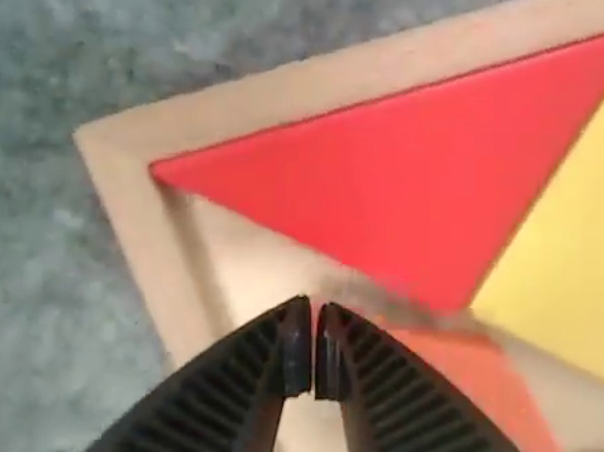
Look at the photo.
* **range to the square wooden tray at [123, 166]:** 12.1 centimetres
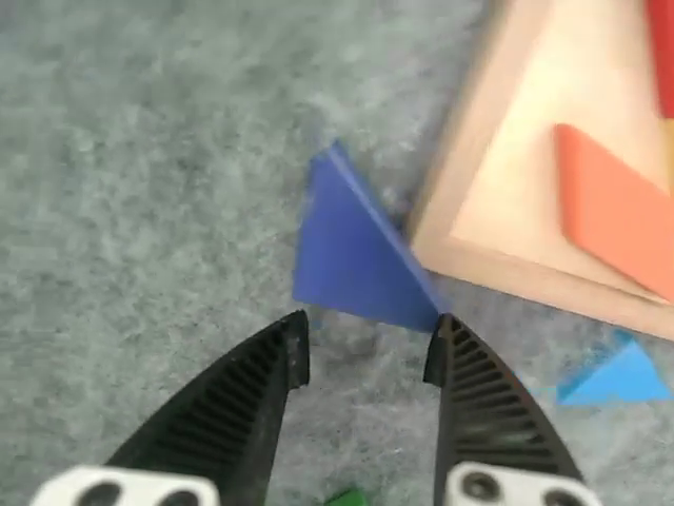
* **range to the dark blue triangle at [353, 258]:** 13.7 centimetres
